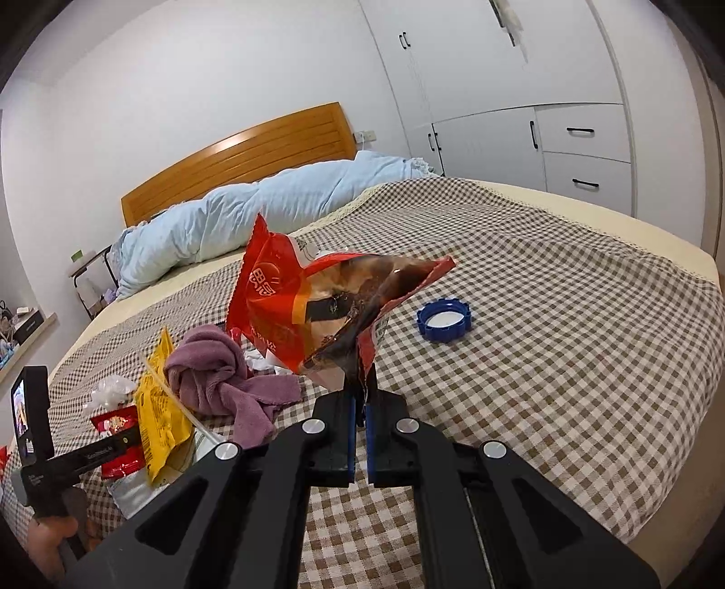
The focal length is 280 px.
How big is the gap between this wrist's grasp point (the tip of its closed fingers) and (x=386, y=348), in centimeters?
13.6

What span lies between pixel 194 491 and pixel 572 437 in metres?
0.194

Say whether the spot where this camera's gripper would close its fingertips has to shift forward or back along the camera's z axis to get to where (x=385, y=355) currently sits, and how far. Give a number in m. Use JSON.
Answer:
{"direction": "forward", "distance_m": 0.124}

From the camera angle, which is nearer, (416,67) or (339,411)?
(339,411)

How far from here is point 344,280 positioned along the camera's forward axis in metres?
0.113

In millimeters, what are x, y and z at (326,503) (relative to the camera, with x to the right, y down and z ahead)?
(-22, 127, 140)

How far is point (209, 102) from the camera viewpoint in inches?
54.62

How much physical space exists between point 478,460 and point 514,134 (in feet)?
4.437

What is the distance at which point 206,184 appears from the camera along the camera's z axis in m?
1.577

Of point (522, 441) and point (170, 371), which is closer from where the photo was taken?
point (522, 441)

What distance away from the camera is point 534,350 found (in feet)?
0.649

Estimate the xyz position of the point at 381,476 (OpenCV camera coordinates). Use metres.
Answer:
(0.006, 0.049, 0.066)

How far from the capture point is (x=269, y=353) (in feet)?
0.491

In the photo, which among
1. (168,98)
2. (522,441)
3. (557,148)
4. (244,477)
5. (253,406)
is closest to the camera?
(244,477)

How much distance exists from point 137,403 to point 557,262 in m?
0.527

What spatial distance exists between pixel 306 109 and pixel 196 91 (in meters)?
0.863

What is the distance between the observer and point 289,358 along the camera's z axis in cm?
14.2

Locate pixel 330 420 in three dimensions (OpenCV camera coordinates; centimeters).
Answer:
(-1.0, 3.9, 8.6)

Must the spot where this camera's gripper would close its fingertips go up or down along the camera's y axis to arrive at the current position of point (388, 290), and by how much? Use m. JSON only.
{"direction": "up", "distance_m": 0.040}

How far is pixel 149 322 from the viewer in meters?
0.548

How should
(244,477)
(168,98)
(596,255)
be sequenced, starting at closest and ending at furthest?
(244,477)
(596,255)
(168,98)

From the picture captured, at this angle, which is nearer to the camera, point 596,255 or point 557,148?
point 596,255

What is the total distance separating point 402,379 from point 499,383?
0.079m

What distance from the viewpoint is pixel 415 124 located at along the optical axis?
5.521 feet

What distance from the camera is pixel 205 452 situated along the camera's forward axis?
183 mm

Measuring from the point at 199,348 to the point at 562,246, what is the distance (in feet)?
1.432

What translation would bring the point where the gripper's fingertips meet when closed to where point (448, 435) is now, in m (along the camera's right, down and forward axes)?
(0.057, 0.052, 0.033)
